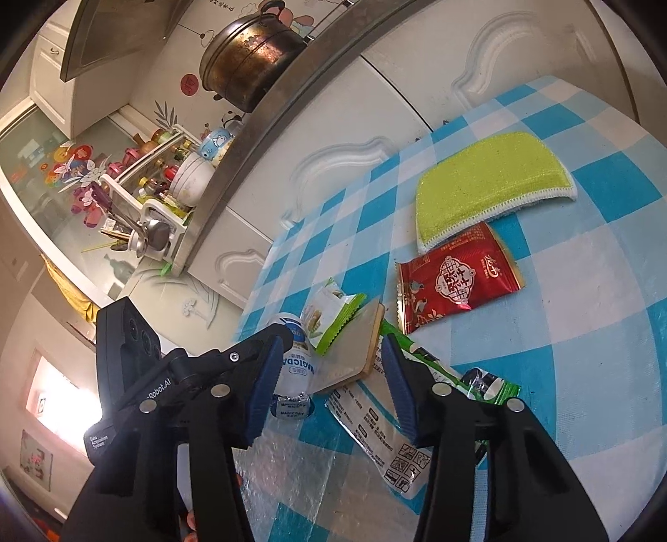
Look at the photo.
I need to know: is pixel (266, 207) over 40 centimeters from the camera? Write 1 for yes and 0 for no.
1
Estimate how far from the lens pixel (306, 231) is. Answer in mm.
444 millimeters from the camera.
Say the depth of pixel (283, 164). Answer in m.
Its depth is about 0.419 meters.
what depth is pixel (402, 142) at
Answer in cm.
34.4 centimeters.
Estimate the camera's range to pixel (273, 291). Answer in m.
Close to 0.389 meters.
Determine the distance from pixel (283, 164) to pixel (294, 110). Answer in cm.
Roughly 10.8 centimeters in a straight line.
